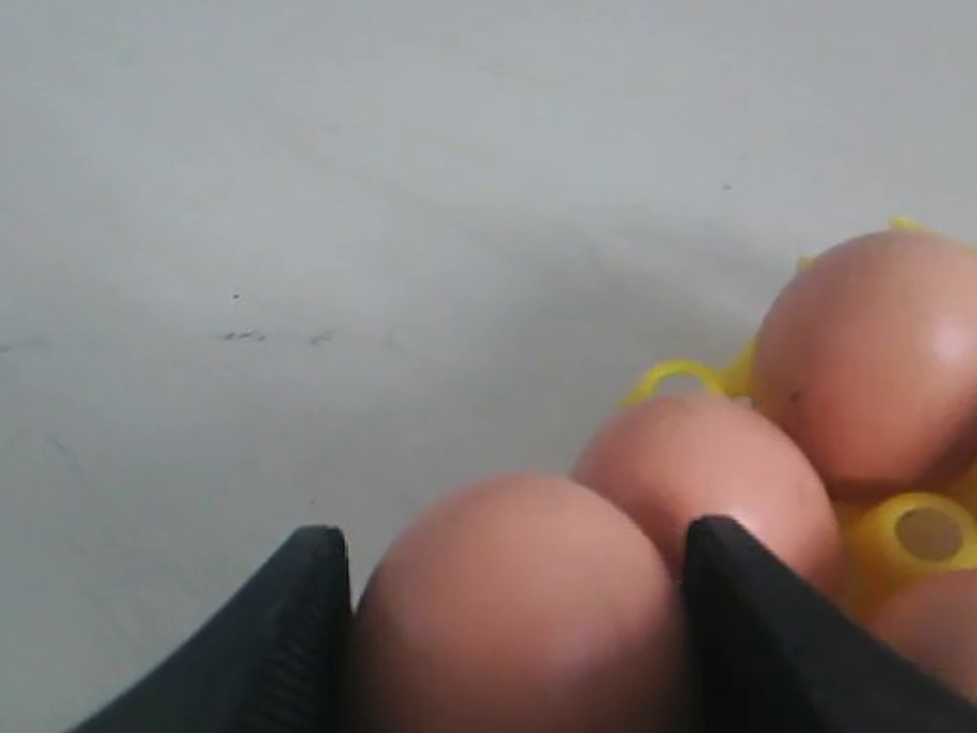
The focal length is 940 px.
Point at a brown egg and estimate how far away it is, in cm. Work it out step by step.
Location: (518, 661)
Endpoints: (351, 650), (688, 650)
Apparent size = 688 - 351 = 337 px
Actual size ≈ 3.9 cm
Distance from the camera = focal length · actual size / apparent size = 940 · 3.9 / 337 = 10.9 cm
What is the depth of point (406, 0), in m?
0.404
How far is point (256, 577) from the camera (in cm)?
10.2
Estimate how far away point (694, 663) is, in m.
0.107
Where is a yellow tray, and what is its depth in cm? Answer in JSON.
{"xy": [909, 537], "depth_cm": 14.9}
